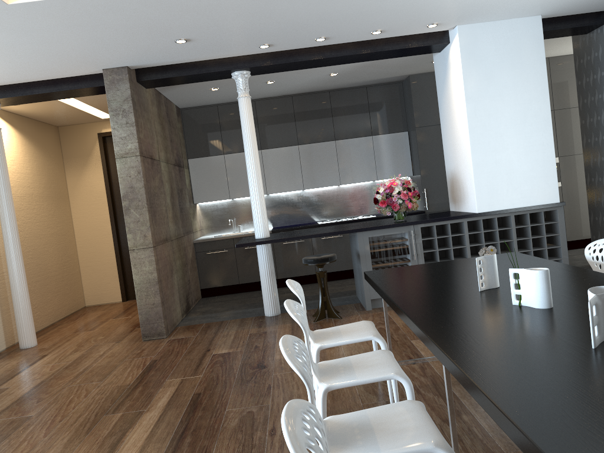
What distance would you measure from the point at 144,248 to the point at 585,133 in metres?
5.64

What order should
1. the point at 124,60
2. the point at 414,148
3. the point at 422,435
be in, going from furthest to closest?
the point at 414,148
the point at 124,60
the point at 422,435

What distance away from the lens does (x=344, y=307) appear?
20.4 feet

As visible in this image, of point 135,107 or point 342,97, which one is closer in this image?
point 135,107

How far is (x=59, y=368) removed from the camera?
5130 millimetres

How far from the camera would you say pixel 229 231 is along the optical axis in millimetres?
8814

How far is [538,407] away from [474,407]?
184cm

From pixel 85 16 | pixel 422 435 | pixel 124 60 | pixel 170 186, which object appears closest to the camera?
pixel 422 435

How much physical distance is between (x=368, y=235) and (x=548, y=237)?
7.19 ft

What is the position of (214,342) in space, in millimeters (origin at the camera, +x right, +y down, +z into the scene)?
(-892, 1188, 5360)

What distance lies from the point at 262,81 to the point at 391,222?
2752 millimetres

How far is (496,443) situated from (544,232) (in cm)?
383

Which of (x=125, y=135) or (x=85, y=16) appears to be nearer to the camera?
(x=85, y=16)

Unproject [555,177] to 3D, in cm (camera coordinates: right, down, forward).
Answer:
(282, -55, 582)

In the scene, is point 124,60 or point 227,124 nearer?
point 124,60

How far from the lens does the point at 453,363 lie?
1.82m

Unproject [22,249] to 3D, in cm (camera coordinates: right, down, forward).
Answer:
(-371, 30, 693)

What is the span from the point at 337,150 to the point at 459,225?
2.93 m

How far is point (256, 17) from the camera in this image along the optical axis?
15.3 ft

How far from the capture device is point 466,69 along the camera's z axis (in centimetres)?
573

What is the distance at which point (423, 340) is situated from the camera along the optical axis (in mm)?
2263

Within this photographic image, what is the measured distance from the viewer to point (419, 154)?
26.3 ft

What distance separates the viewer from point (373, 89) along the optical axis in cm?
836
